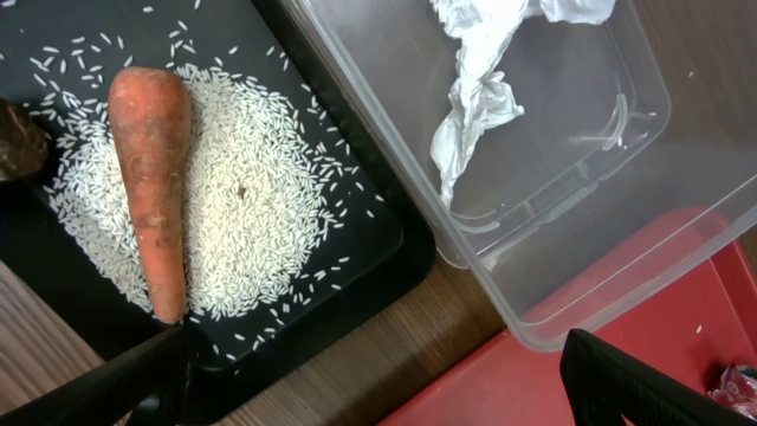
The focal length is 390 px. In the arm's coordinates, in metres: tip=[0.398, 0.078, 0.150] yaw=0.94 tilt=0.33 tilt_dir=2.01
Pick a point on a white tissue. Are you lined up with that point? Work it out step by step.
White tissue: at (481, 21)
Where the gripper would land: (338, 224)
Gap right in the image ≈ 0.075 m
Gap up in the image ≈ 0.116 m
Image right, in the arm's axes = (cos(yaw), sin(yaw)) = (cos(0.94), sin(0.94)) = (0.590, 0.808)
Image up, in the arm's axes = (-sin(yaw), cos(yaw)) = (-0.808, 0.590)
Move = gap right × image right + gap up × image up = 0.075 × (0.590, 0.808) + 0.116 × (-0.808, 0.590) = (-0.049, 0.129) m
Target = tip + move = (0.398, 0.078) + (-0.049, 0.129) = (0.349, 0.207) m
Distance to move = √((-0.049)² + 0.129²) = 0.138 m
Lined up (within 0.02 m)? 0.138 ≥ 0.02, so no
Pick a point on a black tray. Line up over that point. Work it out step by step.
Black tray: at (387, 243)
Where the gripper would land: (338, 224)
Gap right in the image ≈ 0.032 m
Gap up in the image ≈ -0.014 m
Image right, in the arm's axes = (cos(yaw), sin(yaw)) = (cos(0.94), sin(0.94)) = (0.590, 0.808)
Image up, in the arm's axes = (-sin(yaw), cos(yaw)) = (-0.808, 0.590)
Move = gap right × image right + gap up × image up = 0.032 × (0.590, 0.808) + (-0.014) × (-0.808, 0.590) = (0.030, 0.018) m
Target = tip + move = (0.398, 0.078) + (0.030, 0.018) = (0.428, 0.096) m
Distance to move = √(0.030² + 0.018²) = 0.035 m
Lined up before the move (within 0.02 m)? 0.035 ≥ 0.02, so no
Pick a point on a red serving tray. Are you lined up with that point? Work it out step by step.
Red serving tray: at (687, 331)
Where the gripper would land: (338, 224)
Gap right in the image ≈ 0.282 m
Gap up in the image ≈ -0.095 m
Image right, in the arm's axes = (cos(yaw), sin(yaw)) = (cos(0.94), sin(0.94)) = (0.590, 0.808)
Image up, in the arm's axes = (-sin(yaw), cos(yaw)) = (-0.808, 0.590)
Move = gap right × image right + gap up × image up = 0.282 × (0.590, 0.808) + (-0.095) × (-0.808, 0.590) = (0.243, 0.172) m
Target = tip + move = (0.398, 0.078) + (0.243, 0.172) = (0.641, 0.250) m
Distance to move = √(0.243² + 0.172²) = 0.298 m
Lined up (within 0.02 m)? 0.298 ≥ 0.02, so no
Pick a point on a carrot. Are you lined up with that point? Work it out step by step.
Carrot: at (148, 99)
Where the gripper would land: (338, 224)
Gap right in the image ≈ -0.094 m
Gap up in the image ≈ 0.071 m
Image right, in the arm's axes = (cos(yaw), sin(yaw)) = (cos(0.94), sin(0.94)) = (0.590, 0.808)
Image up, in the arm's axes = (-sin(yaw), cos(yaw)) = (-0.808, 0.590)
Move = gap right × image right + gap up × image up = -0.094 × (0.590, 0.808) + 0.071 × (-0.808, 0.590) = (-0.113, -0.034) m
Target = tip + move = (0.398, 0.078) + (-0.113, -0.034) = (0.285, 0.044) m
Distance to move = √((-0.113)² + (-0.034)²) = 0.118 m
Lined up (within 0.02 m)? 0.118 ≥ 0.02, so no
